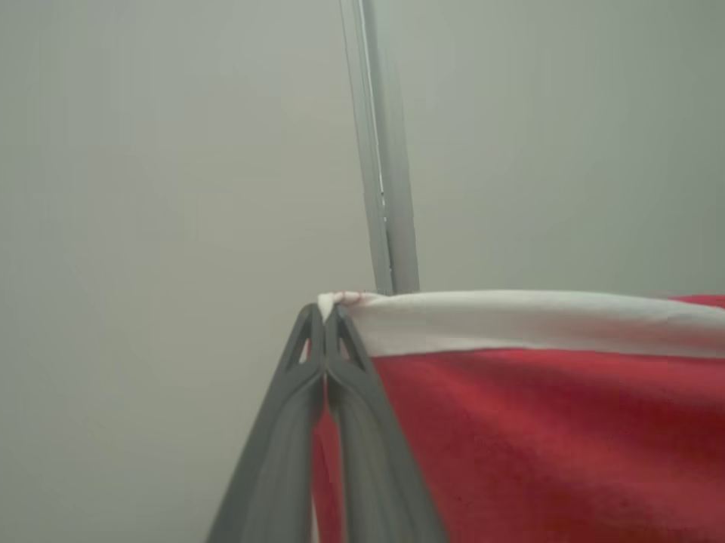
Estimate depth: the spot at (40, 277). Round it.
35 centimeters
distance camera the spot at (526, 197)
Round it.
67 centimeters
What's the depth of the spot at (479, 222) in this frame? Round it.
64 centimeters
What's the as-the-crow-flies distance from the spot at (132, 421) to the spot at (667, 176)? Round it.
99 centimeters
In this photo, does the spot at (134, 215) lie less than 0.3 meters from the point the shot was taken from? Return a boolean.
false
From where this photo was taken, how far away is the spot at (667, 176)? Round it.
75 centimeters
